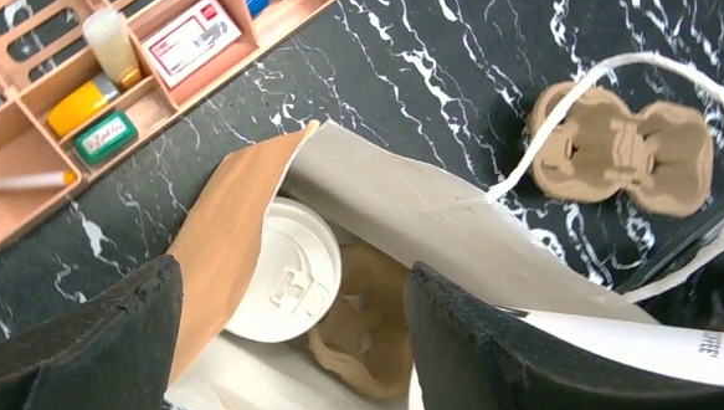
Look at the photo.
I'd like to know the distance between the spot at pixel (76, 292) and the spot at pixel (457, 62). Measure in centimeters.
Straight line: 39.0 centimeters.

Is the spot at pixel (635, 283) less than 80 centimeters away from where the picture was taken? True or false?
True

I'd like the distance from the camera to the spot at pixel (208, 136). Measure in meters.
The spot at pixel (208, 136) sits about 0.430 meters away.

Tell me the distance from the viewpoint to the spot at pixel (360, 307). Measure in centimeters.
44.5 centimeters, roughly.

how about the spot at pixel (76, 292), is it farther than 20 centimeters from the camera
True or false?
True

